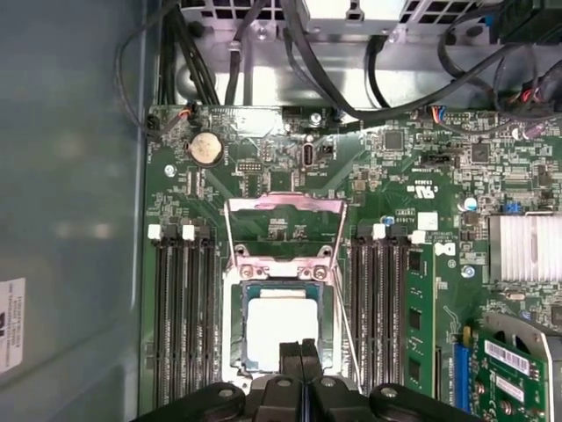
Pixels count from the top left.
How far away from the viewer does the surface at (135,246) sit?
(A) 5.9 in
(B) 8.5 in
(B)
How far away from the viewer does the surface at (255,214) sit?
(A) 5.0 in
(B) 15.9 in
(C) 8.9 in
(C)
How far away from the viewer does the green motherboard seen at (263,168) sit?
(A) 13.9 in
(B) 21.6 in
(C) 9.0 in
(C)
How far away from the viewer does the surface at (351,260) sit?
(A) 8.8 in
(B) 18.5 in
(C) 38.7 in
(A)
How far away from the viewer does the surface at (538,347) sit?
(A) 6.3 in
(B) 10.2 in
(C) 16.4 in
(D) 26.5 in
(A)
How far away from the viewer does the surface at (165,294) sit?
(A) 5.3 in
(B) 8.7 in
(B)
